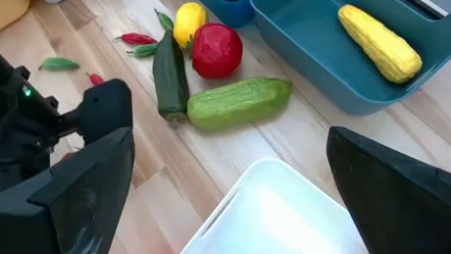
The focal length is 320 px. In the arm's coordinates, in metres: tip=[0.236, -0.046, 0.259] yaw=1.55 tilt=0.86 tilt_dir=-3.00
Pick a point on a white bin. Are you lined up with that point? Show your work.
White bin: pixel (277, 214)
Where the gripper would land if lowered straight down: (259, 220)
Gap right in the image ≈ 0.020 m
Gap up in the image ≈ 0.005 m
Image right, in the arm's axes = (cos(yaw), sin(yaw)) = (cos(1.55), sin(1.55)) = (0.021, 1.000)
Image up, in the arm's axes = (-sin(yaw), cos(yaw)) = (-1.000, 0.021)
Move = gap right × image right + gap up × image up = 0.020 × (0.021, 1.000) + 0.005 × (-1.000, 0.021) = (-0.005, 0.020) m
New position = tip + move = (0.236, -0.046) + (-0.005, 0.020) = (0.231, -0.026) m
Distance to move = √((-0.005)² + 0.020²) = 0.021 m
Lined up (within 0.02 m)? 0.021 ≥ 0.02, so no
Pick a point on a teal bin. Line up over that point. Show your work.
Teal bin: pixel (375, 77)
Where the gripper would land if lowered straight down: (259, 220)
Gap right in the image ≈ 0.152 m
Gap up in the image ≈ 0.156 m
Image right, in the arm's axes = (cos(yaw), sin(yaw)) = (cos(1.55), sin(1.55)) = (0.021, 1.000)
Image up, in the arm's axes = (-sin(yaw), cos(yaw)) = (-1.000, 0.021)
Move = gap right × image right + gap up × image up = 0.152 × (0.021, 1.000) + 0.156 × (-1.000, 0.021) = (-0.153, 0.155) m
New position = tip + move = (0.236, -0.046) + (-0.153, 0.155) = (0.083, 0.109) m
Distance to move = √((-0.153)² + 0.155²) = 0.218 m
Lined up before the move (within 0.02 m)? 0.218 ≥ 0.02, so no
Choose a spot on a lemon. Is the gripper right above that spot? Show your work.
Lemon: pixel (190, 21)
Where the gripper would land if lowered straight down: (259, 220)
Gap right in the image ≈ -0.068 m
Gap up in the image ≈ 0.236 m
Image right, in the arm's axes = (cos(yaw), sin(yaw)) = (cos(1.55), sin(1.55)) = (0.021, 1.000)
Image up, in the arm's axes = (-sin(yaw), cos(yaw)) = (-1.000, 0.021)
Move = gap right × image right + gap up × image up = -0.068 × (0.021, 1.000) + 0.236 × (-1.000, 0.021) = (-0.237, -0.063) m
New position = tip + move = (0.236, -0.046) + (-0.237, -0.063) = (-0.001, -0.109) m
Distance to move = √((-0.237)² + (-0.063)²) = 0.245 m
Lined up (within 0.02 m)? 0.245 ≥ 0.02, so no
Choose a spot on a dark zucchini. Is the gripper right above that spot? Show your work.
Dark zucchini: pixel (170, 78)
Where the gripper would land if lowered straight down: (259, 220)
Gap right in the image ≈ -0.096 m
Gap up in the image ≈ 0.162 m
Image right, in the arm's axes = (cos(yaw), sin(yaw)) = (cos(1.55), sin(1.55)) = (0.021, 1.000)
Image up, in the arm's axes = (-sin(yaw), cos(yaw)) = (-1.000, 0.021)
Move = gap right × image right + gap up × image up = -0.096 × (0.021, 1.000) + 0.162 × (-1.000, 0.021) = (-0.164, -0.093) m
New position = tip + move = (0.236, -0.046) + (-0.164, -0.093) = (0.072, -0.139) m
Distance to move = √((-0.164)² + (-0.093)²) = 0.189 m
Lined up (within 0.02 m)? 0.189 ≥ 0.02, so no
